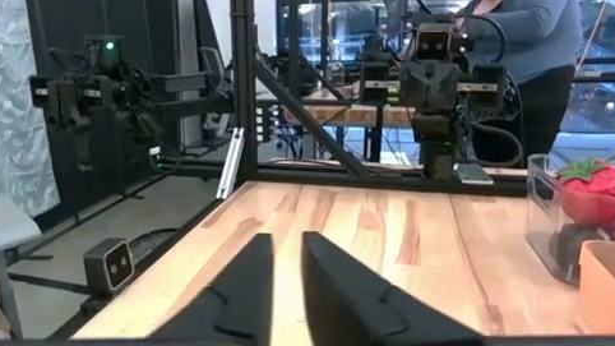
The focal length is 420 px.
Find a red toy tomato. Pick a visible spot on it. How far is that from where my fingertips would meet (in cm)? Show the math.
Where the fingertips would meet: at (296, 255), depth ≈ 10.9 cm
Red toy tomato: at (596, 195), depth ≈ 40.4 cm
Ahead = object depth − fingertip depth = 40.4 − 10.9 = 29.5 cm
Right of the fingertips ≈ 32.5 cm
Down from the fingertips ≈ -0.7 cm
Total distance = √(ahead² + right² + down²) = √(29.5² + 32.5² + (-0.7)²) = 43.9 cm
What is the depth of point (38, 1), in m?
2.46
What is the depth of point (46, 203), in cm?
261.6
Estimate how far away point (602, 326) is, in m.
0.34
